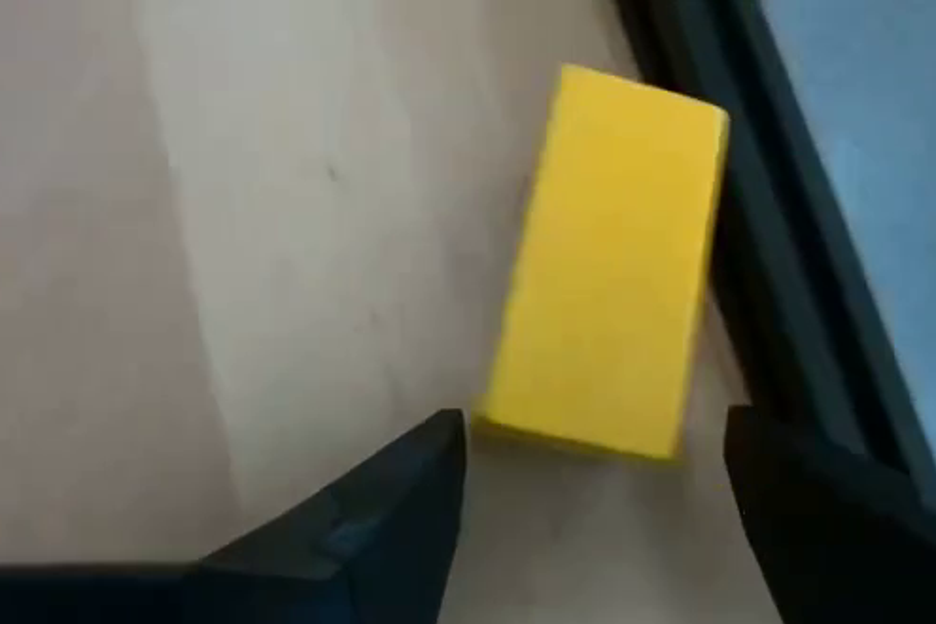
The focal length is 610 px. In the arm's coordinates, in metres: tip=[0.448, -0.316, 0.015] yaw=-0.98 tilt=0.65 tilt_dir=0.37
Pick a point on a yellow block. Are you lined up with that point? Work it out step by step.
Yellow block: at (607, 267)
Going straight down, the gripper lands at: (587, 439)
Error right in the picture ≈ -0.002 m
Error up in the picture ≈ 0.024 m
Picture right, in the arm's axes = (cos(yaw), sin(yaw)) = (cos(-0.98), sin(-0.98)) = (0.557, -0.830)
Picture up, in the arm's axes = (-sin(yaw), cos(yaw)) = (0.830, 0.557)
Move = error right × picture right + error up × picture up = -0.002 × (0.557, -0.830) + 0.024 × (0.830, 0.557) = (0.019, 0.015) m
Goal = tip + move = (0.448, -0.316) + (0.019, 0.015) = (0.467, -0.301) m
Distance to move = √(0.019² + 0.015²) = 0.024 m
Lined up (within 0.02 m)? 0.024 ≥ 0.02, so no
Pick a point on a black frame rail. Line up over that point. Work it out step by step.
Black frame rail: at (778, 284)
Going straight down, the gripper lands at: (587, 439)
Error right in the picture ≈ 0.036 m
Error up in the picture ≈ 0.029 m
Picture right, in the arm's axes = (cos(yaw), sin(yaw)) = (cos(-0.98), sin(-0.98)) = (0.557, -0.830)
Picture up, in the arm's axes = (-sin(yaw), cos(yaw)) = (0.830, 0.557)
Move = error right × picture right + error up × picture up = 0.036 × (0.557, -0.830) + 0.029 × (0.830, 0.557) = (0.044, -0.014) m
Goal = tip + move = (0.448, -0.316) + (0.044, -0.014) = (0.492, -0.330) m
Distance to move = √(0.044² + (-0.014)²) = 0.046 m
Already lined up (within 0.02 m)? 0.046 ≥ 0.02, so no
